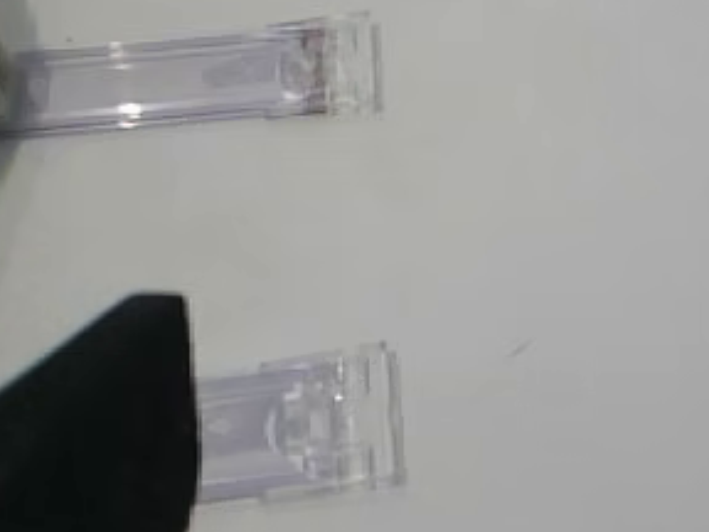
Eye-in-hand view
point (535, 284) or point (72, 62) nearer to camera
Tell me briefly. Point (535, 284), by the look of it.
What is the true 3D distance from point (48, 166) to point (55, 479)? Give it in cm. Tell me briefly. roughly 31.5 cm
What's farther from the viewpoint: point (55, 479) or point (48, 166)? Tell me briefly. That would be point (48, 166).
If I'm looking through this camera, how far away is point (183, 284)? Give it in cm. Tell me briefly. 37.0 cm.
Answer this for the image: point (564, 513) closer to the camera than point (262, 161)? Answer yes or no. yes
